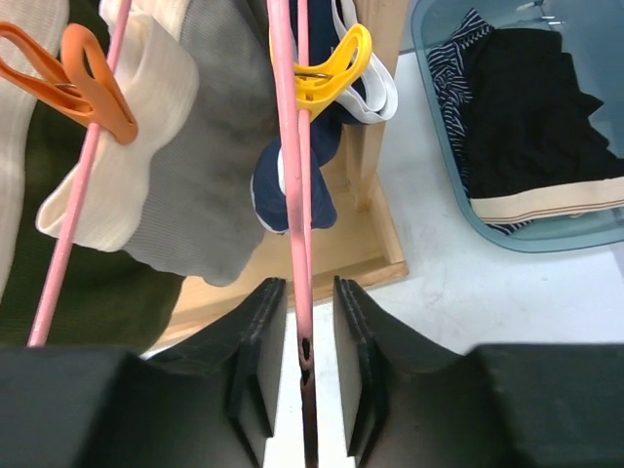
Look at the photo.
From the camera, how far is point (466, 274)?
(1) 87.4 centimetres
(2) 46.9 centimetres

2

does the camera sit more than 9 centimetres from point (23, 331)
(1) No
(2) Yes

2

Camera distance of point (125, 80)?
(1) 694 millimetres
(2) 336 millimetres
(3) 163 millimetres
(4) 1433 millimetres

3

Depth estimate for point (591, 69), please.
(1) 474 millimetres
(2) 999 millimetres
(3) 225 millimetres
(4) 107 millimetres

1

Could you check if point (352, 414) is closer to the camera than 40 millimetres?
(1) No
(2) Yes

1

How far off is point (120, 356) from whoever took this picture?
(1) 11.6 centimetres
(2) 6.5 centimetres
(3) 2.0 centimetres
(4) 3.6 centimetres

4

